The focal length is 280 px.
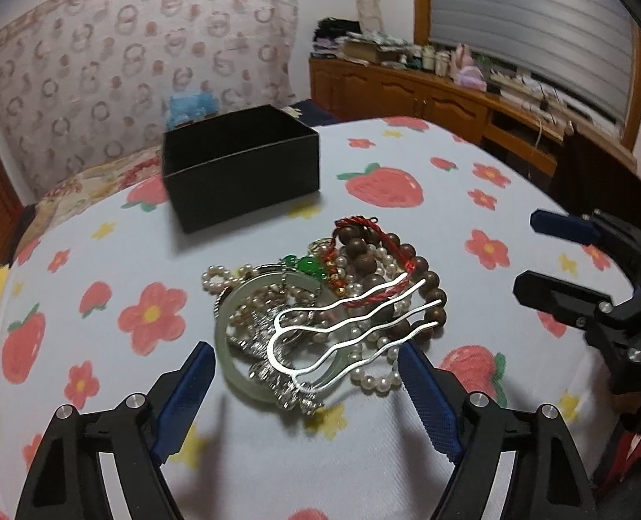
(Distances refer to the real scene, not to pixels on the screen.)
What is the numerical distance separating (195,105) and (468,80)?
1.720 m

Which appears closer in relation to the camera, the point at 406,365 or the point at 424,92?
the point at 406,365

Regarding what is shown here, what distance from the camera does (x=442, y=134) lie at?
0.377 metres

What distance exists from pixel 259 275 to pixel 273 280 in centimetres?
1.9

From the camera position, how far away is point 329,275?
165mm

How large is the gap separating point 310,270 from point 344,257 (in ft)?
0.074

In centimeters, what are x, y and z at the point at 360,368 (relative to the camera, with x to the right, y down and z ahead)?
(2.1, 5.6, 13.5)

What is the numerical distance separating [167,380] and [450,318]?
15.7cm

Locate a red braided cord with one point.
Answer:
(366, 224)

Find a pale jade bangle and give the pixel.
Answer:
[229,361]

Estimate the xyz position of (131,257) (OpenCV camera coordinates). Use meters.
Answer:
(-0.160, -0.004, 0.196)

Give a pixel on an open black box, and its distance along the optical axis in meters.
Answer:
(242, 166), 0.195 meters

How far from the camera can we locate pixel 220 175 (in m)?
0.191

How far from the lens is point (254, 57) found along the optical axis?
62.64 inches

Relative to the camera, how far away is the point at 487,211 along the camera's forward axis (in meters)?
0.238

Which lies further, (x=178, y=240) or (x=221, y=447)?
(x=178, y=240)

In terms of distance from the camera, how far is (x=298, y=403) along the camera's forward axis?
0.408ft

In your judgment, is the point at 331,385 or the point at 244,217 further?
the point at 244,217

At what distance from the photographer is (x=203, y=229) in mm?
215

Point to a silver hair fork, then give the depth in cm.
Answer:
(343,325), 14.3 cm

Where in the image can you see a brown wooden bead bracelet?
[419, 280]

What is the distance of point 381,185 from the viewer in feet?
0.850
